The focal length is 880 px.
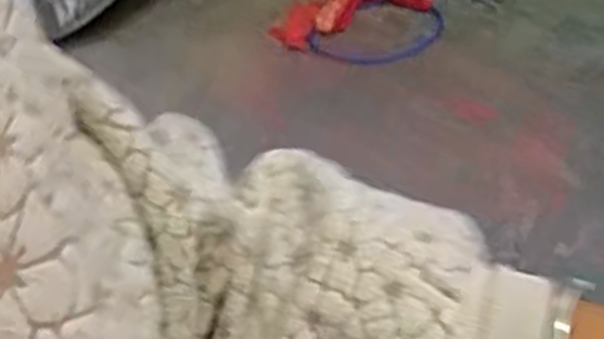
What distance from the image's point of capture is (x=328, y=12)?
1.774m

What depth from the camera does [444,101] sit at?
154.6cm

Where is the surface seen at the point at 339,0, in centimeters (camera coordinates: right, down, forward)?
(7.7, -33.7, 179.1)

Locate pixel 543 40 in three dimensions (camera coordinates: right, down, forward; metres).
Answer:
(0.452, -0.239, 1.656)

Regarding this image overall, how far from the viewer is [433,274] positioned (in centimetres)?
31.7

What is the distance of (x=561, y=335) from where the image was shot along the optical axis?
328 mm

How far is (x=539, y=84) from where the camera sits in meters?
1.525

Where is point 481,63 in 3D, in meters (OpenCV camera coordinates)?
(0.329, -0.193, 1.620)

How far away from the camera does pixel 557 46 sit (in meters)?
1.646

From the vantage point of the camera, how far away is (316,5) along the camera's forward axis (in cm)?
182.2

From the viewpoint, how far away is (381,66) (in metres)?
1.701

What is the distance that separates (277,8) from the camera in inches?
73.21
